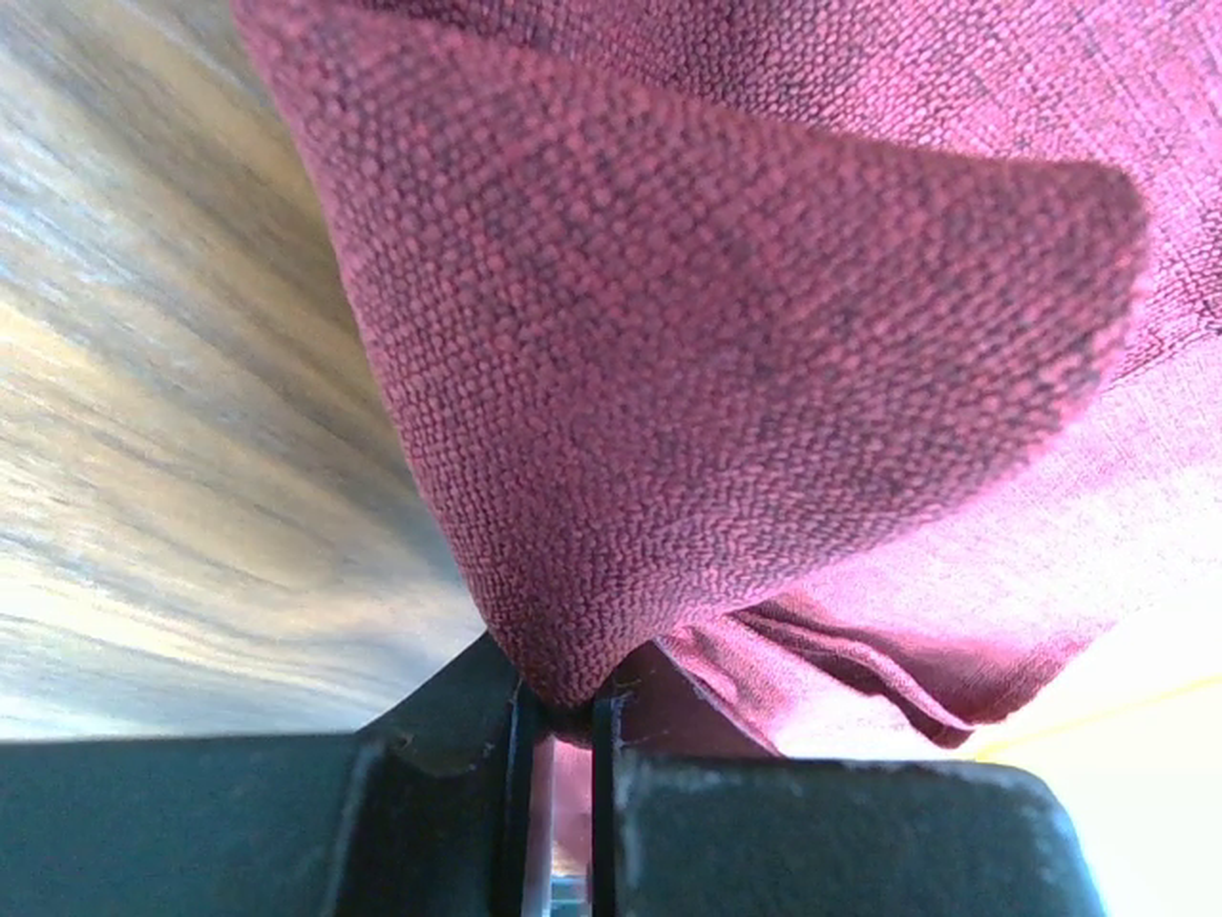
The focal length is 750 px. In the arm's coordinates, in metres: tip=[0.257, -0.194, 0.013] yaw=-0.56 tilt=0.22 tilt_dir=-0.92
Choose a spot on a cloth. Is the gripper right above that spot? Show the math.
Cloth: at (739, 295)
Where the gripper would land: (580, 577)
Offset right in the picture ≈ 0.014 m
Offset up in the picture ≈ 0.087 m
Picture right, in the arm's axes = (cos(yaw), sin(yaw)) = (cos(-0.56), sin(-0.56)) = (0.847, -0.531)
Picture up, in the arm's axes = (-sin(yaw), cos(yaw)) = (0.531, 0.847)
Move = offset right × picture right + offset up × picture up = 0.014 × (0.847, -0.531) + 0.087 × (0.531, 0.847) = (0.058, 0.066) m
Target = tip + move = (0.257, -0.194) + (0.058, 0.066) = (0.315, -0.128) m
Distance to move = √(0.058² + 0.066²) = 0.088 m
Lined up (within 0.02 m)? 0.088 ≥ 0.02, so no
